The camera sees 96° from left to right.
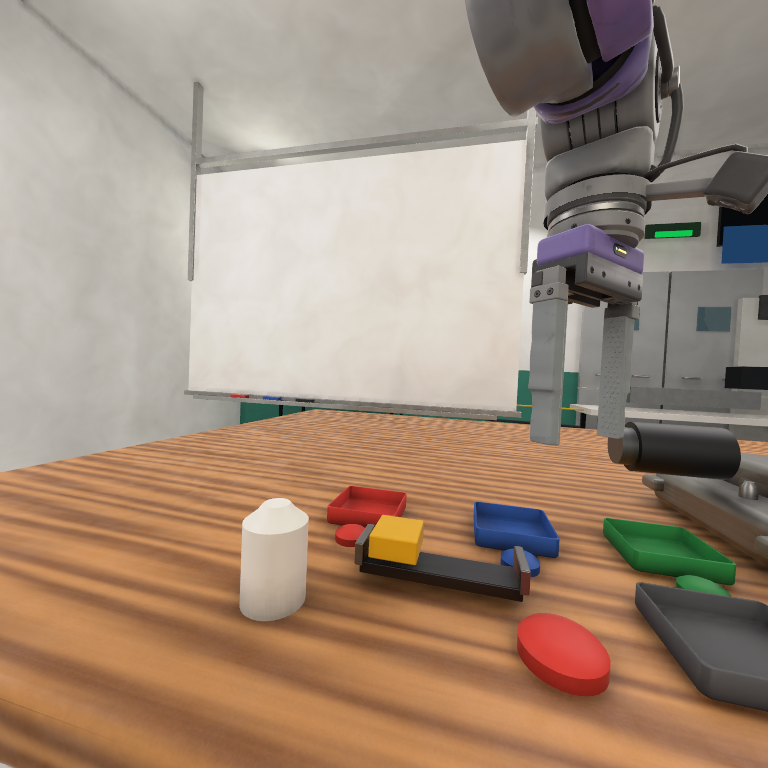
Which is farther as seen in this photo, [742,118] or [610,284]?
[742,118]

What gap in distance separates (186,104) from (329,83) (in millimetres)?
1326

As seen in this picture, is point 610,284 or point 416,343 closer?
point 610,284

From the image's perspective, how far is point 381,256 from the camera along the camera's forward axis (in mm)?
2442

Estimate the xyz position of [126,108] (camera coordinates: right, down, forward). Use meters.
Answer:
(-2.156, -2.306, 2.883)

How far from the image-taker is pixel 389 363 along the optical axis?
8.003 feet

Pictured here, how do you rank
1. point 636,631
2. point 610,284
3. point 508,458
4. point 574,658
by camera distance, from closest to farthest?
point 610,284 < point 574,658 < point 636,631 < point 508,458

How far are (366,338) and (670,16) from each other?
272.2 cm

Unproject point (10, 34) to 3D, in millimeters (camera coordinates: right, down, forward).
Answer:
(-2336, -2186, 2154)

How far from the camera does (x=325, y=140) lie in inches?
133.46

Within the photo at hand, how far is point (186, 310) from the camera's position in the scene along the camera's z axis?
3.598m

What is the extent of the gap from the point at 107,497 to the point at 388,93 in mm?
3398

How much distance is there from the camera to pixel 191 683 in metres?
0.261

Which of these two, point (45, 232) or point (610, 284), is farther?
point (45, 232)

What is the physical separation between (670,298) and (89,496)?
14.322 feet

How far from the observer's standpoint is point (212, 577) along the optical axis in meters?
0.394

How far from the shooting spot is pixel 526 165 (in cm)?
219.6

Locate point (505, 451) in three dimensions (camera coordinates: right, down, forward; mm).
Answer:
(413, 229, 1169)

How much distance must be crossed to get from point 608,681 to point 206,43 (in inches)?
145.56

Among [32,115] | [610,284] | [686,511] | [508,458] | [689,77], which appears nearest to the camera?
[610,284]

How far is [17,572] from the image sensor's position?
1.270 feet

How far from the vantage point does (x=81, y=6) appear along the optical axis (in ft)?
7.270

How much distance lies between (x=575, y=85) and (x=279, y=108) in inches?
146.48
